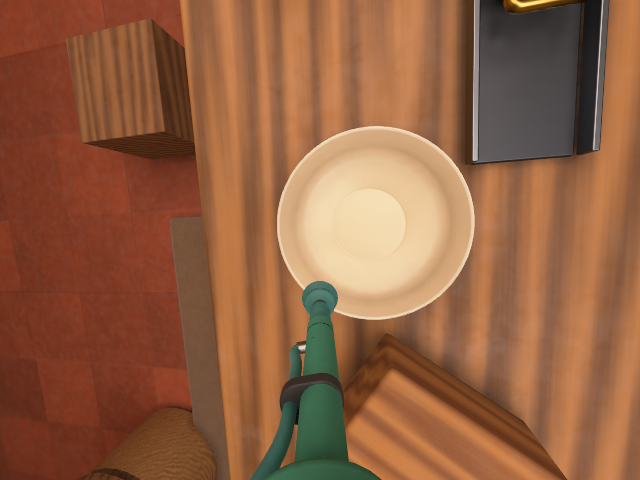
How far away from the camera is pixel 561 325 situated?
0.32 m

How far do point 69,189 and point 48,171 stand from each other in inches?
7.47

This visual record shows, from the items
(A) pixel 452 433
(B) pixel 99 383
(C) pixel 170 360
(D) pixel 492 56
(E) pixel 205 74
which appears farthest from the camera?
(B) pixel 99 383

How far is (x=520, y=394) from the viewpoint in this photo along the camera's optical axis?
1.099 ft

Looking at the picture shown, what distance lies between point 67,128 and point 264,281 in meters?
1.98

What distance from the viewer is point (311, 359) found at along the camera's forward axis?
0.402 feet

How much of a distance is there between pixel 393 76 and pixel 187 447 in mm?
1936

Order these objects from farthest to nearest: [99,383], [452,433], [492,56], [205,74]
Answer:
[99,383] > [205,74] > [492,56] > [452,433]

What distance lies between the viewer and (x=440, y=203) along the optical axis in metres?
0.31

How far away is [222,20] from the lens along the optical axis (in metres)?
0.35

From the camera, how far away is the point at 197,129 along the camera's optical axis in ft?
1.24

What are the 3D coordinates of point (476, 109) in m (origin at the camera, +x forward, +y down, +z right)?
(0.280, -0.149, 0.178)

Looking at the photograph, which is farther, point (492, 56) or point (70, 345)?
point (70, 345)

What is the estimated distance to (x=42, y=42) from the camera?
1.46 meters

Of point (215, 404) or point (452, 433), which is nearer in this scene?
point (452, 433)

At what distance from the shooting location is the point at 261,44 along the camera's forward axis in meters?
0.35

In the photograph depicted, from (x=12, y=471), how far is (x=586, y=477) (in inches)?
142.79

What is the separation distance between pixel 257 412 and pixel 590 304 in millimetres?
505

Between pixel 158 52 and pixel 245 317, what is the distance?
45.54 inches

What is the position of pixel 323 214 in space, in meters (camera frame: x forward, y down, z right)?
(0.345, -0.036, 0.005)

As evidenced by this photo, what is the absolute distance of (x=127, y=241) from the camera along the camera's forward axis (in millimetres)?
1513

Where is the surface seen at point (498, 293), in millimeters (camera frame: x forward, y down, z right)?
(325, 71, 236)

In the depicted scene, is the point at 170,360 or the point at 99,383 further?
the point at 99,383
